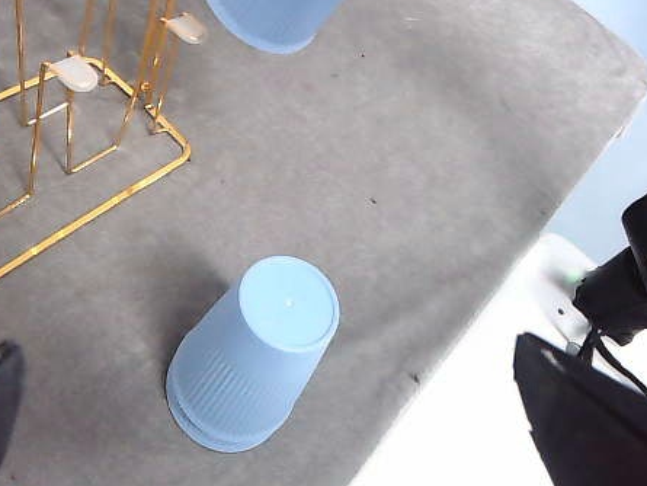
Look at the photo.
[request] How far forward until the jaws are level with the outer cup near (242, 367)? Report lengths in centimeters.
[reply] Roughly 19.3 cm.
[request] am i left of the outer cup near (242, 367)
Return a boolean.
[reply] False
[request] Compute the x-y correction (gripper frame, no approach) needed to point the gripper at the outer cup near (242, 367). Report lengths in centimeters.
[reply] Left by 1.7 cm; down by 13.7 cm.
